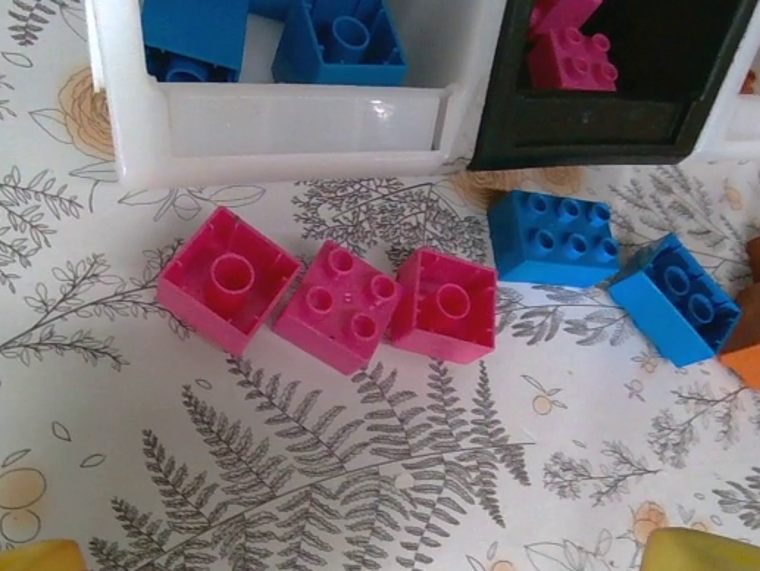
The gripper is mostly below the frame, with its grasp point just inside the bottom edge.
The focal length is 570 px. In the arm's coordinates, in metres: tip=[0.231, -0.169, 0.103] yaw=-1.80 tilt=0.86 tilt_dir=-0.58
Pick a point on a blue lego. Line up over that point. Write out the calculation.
Blue lego: pixel (672, 298)
Spot straight below the gripper: (252, 563)
Error right in the picture: about 0.169 m
Error up in the picture: about 0.102 m
Picture right, in the arm's axes = (cos(yaw), sin(yaw)) = (cos(-1.80), sin(-1.80)) = (-0.227, -0.974)
Picture up, in the arm's axes = (-sin(yaw), cos(yaw)) = (0.974, -0.227)
Move = error right * picture right + error up * picture up = 0.169 * (-0.227, -0.974) + 0.102 * (0.974, -0.227) = (0.061, -0.188) m
Target = tip + move = (0.231, -0.169) + (0.061, -0.188) = (0.292, -0.357) m
Length of the move = sqrt(0.061^2 + (-0.188)^2) = 0.198 m
Already lined up (within 0.02 m)? 0.198 >= 0.02, so no
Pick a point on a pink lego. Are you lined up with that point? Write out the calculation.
Pink lego: pixel (443, 320)
Spot straight below the gripper: (252, 563)
Error right in the picture: about 0.058 m
Error up in the picture: about 0.077 m
Picture right, in the arm's axes = (cos(yaw), sin(yaw)) = (cos(-1.80), sin(-1.80)) = (-0.227, -0.974)
Picture up, in the arm's axes = (-sin(yaw), cos(yaw)) = (0.974, -0.227)
Move = error right * picture right + error up * picture up = 0.058 * (-0.227, -0.974) + 0.077 * (0.974, -0.227) = (0.062, -0.074) m
Target = tip + move = (0.231, -0.169) + (0.062, -0.074) = (0.293, -0.243) m
Length of the move = sqrt(0.062^2 + (-0.074)^2) = 0.097 m
Lined up (within 0.02 m)? 0.097 >= 0.02, so no
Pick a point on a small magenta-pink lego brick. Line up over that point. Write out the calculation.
Small magenta-pink lego brick: pixel (227, 278)
Spot straight below the gripper: (252, 563)
Error right in the picture: about -0.015 m
Error up in the picture: about 0.083 m
Picture right, in the arm's axes = (cos(yaw), sin(yaw)) = (cos(-1.80), sin(-1.80)) = (-0.227, -0.974)
Picture up, in the arm's axes = (-sin(yaw), cos(yaw)) = (0.974, -0.227)
Move = error right * picture right + error up * picture up = -0.015 * (-0.227, -0.974) + 0.083 * (0.974, -0.227) = (0.084, -0.004) m
Target = tip + move = (0.231, -0.169) + (0.084, -0.004) = (0.315, -0.173) m
Length of the move = sqrt(0.084^2 + (-0.004)^2) = 0.084 m
Already lined up (within 0.02 m)? 0.084 >= 0.02, so no
